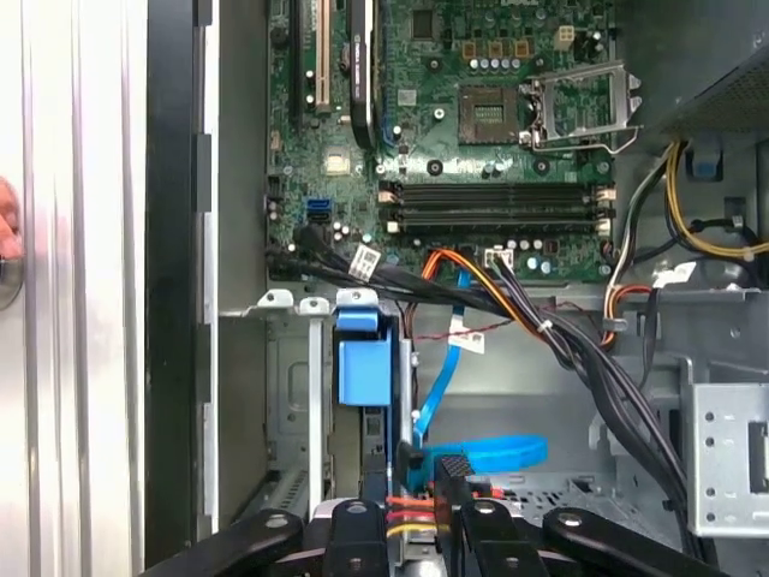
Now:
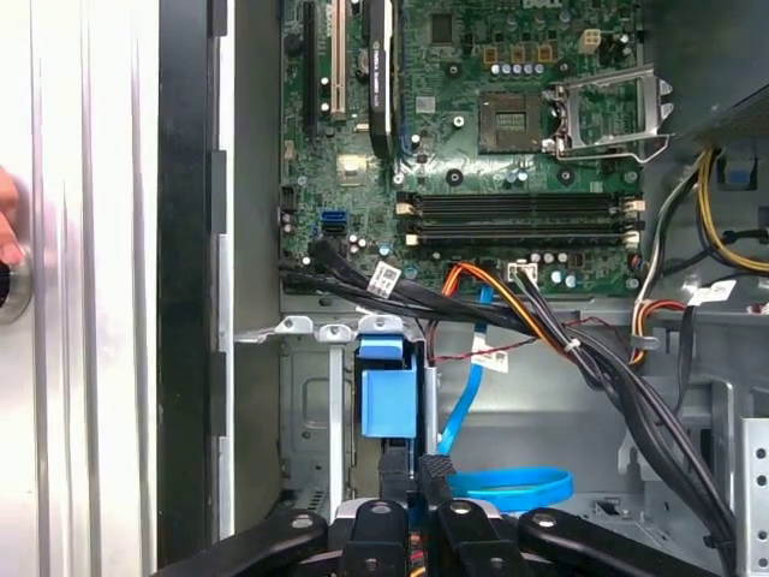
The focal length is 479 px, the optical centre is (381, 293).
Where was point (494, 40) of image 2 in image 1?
[473, 36]
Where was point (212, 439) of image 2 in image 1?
[197, 408]
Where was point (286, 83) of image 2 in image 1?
[272, 76]
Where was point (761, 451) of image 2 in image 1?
[709, 414]
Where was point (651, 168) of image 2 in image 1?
[623, 160]
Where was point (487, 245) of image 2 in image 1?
[465, 233]
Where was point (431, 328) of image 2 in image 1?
[411, 310]
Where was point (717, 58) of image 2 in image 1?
[680, 53]
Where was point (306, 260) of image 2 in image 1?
[292, 247]
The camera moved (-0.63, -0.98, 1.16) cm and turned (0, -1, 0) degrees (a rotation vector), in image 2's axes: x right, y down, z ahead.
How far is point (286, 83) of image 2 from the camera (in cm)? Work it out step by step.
Match in image 1: (272, 76)
Lens distortion: small
Without the rotation = (272, 76) rotated by (0, 1, 0) degrees = (281, 77)
Shift in y = 77 - 83 = -6 px, too small to triangulate
Depth by eye ≈ 33.6 cm
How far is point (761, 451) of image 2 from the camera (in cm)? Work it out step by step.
Match in image 1: (709, 414)
Lens distortion: small
Without the rotation = (709, 414) rotated by (0, 1, 0) degrees = (721, 415)
Shift in x = 721 - 761 = -40 px
Pixels from centre = 721 - 381 = 340 px
Depth = (focal length * move right - pixels from centre * move ahead) / shift = (479 * (-0.63) - 340 * 1.16) / (-40) = (-301.77 - 394.4) / (-40) = -696.17 / (-40) = 17.4 cm
